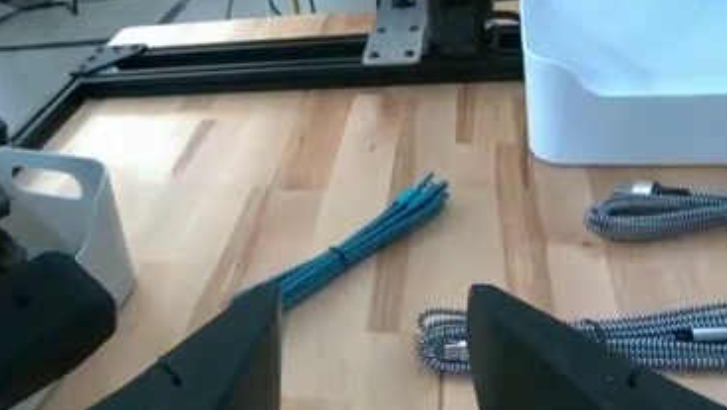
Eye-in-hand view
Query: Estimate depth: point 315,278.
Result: 37.7 cm.
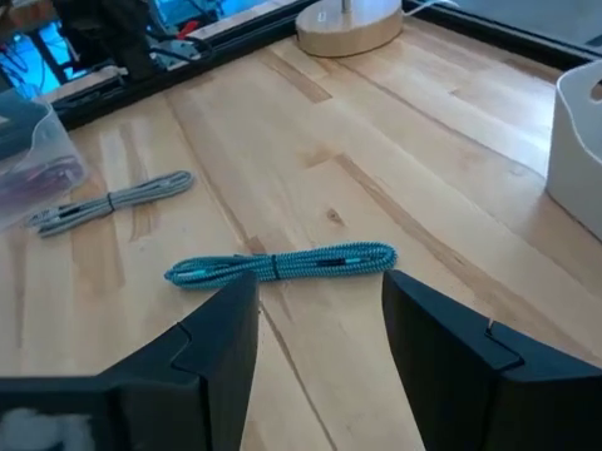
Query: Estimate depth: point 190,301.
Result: 30.4 cm.
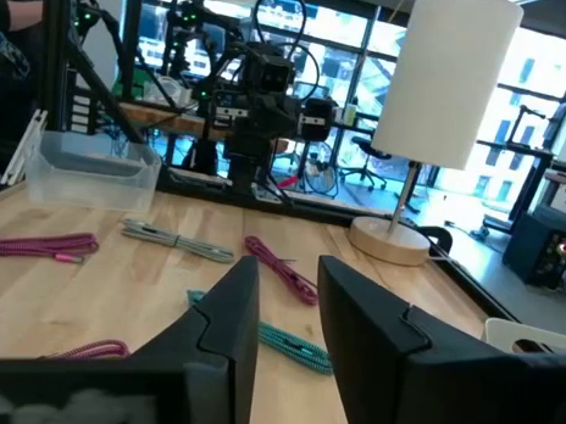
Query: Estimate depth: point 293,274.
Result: 52.4 cm.
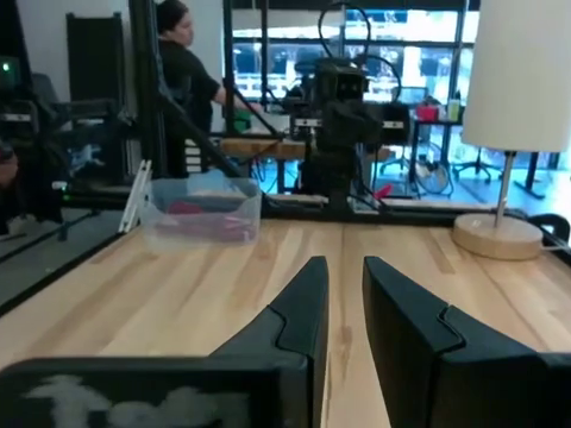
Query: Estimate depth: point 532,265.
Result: 56.7 cm.
